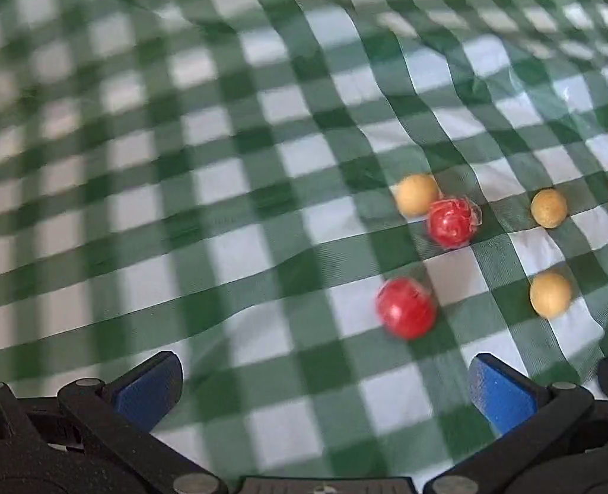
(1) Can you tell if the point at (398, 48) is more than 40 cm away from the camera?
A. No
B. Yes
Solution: A
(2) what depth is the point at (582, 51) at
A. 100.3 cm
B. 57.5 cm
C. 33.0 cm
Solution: C
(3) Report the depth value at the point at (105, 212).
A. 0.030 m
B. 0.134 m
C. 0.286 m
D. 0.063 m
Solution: C
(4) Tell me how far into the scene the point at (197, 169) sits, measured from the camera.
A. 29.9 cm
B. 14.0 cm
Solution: A
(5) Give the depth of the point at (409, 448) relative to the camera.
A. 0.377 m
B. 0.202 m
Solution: B
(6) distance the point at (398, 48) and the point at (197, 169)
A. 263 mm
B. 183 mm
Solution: B
